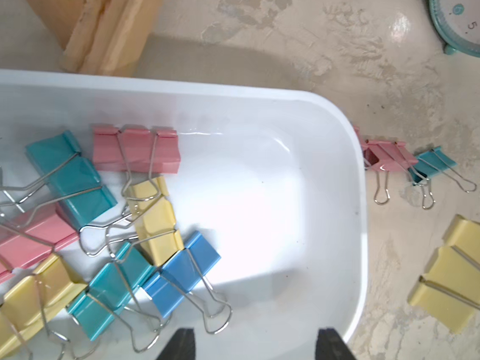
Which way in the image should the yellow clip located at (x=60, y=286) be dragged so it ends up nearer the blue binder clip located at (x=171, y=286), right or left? Right
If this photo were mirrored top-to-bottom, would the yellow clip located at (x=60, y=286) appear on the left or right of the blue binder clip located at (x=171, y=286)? Left
